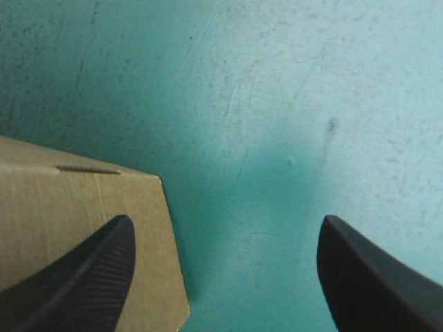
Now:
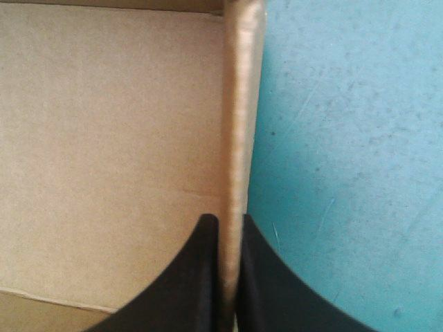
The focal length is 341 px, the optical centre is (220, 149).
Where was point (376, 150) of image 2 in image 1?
[265, 41]
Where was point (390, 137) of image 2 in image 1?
[274, 30]
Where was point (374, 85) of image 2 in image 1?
out of view
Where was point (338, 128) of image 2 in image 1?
[237, 28]
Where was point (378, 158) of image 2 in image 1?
[267, 47]
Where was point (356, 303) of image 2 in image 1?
[260, 161]
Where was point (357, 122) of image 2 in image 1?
[251, 22]
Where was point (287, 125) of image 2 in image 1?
[201, 30]
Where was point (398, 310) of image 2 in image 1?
[290, 161]
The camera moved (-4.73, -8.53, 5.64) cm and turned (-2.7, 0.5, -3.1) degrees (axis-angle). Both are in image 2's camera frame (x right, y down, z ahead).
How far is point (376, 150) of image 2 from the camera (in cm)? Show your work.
Same point in image 1: (265, 41)
Lens distortion: small
Without the rotation = (265, 41) rotated by (2.7, -0.5, 3.1) degrees = (269, 26)
Parallax in y = 26 − 150 = -124 px
Pixels from centre = 26 − 149 = -123 px
Depth = (focal length × move down − pixels from centre × move ahead) ÷ parallax = (341 × (-8.53) − (-123) × 5.64) ÷ (-124) = (-2908.73 − (-693.72)) ÷ (-124) = -2215.01 ÷ (-124) = 17.9 cm
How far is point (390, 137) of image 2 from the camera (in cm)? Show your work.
Same point in image 1: (274, 30)
Lens distortion: small
Without the rotation = (274, 30) rotated by (2.7, -0.5, 3.1) degrees = (279, 15)
Parallax in y = 15 − 137 = -122 px
Pixels from centre = 15 − 149 = -134 px
Depth = (focal length × move down − pixels from centre × move ahead) ÷ parallax = (341 × (-8.53) − (-134) × 5.64) ÷ (-122) = (-2908.73 − (-755.76)) ÷ (-122) = -2152.97 ÷ (-122) = 17.6 cm
